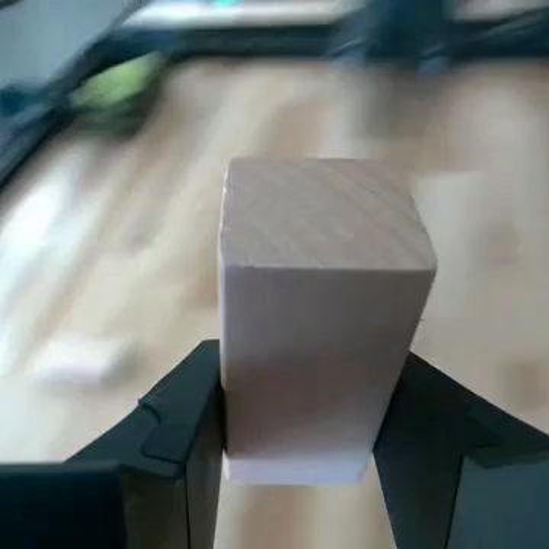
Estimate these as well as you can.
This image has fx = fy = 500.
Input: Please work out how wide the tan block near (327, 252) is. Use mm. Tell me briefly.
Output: Close to 29 mm.
